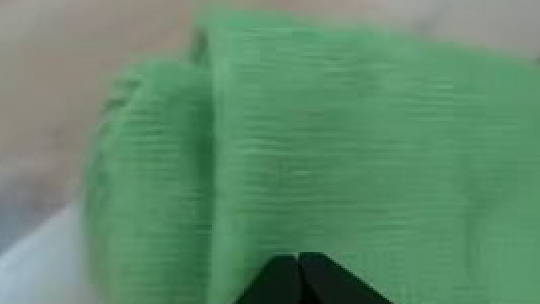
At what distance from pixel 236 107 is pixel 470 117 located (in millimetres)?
50

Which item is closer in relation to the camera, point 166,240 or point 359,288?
point 359,288

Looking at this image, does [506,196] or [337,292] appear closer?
[337,292]

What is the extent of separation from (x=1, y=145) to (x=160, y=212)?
0.04 m

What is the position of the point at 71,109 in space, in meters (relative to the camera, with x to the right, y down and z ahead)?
(-0.043, -0.009, 0.139)

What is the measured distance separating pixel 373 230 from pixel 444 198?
1.7 centimetres

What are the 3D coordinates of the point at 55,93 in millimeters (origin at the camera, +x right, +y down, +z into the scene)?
(-47, -13, 140)

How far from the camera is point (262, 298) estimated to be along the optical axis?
85mm

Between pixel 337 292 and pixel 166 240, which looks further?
pixel 166 240

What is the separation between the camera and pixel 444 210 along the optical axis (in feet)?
0.43

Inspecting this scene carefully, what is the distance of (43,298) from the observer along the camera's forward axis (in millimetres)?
124

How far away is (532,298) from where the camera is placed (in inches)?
5.22

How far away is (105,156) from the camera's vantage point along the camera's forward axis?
0.12 m

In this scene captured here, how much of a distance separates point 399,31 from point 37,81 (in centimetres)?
9.1

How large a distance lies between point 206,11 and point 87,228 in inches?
2.42

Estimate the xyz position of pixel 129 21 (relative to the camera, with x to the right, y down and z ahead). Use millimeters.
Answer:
(-33, -30, 151)

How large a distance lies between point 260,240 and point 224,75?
3.0 centimetres

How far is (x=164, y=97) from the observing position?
11.8 centimetres

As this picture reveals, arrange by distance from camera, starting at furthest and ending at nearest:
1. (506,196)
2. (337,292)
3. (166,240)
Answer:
(506,196)
(166,240)
(337,292)

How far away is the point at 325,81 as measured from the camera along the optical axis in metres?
0.12

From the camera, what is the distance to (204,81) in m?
0.12

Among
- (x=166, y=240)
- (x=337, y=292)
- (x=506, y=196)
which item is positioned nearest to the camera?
(x=337, y=292)

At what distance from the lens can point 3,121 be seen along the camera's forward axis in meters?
0.13
